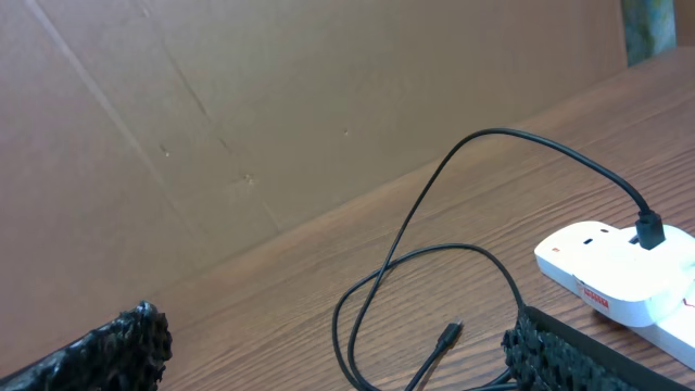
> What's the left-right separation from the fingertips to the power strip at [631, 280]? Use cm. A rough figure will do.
18 centimeters to the right
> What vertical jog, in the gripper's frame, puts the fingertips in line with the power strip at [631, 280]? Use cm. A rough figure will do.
7 centimeters down
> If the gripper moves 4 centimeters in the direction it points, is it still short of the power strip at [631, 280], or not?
yes
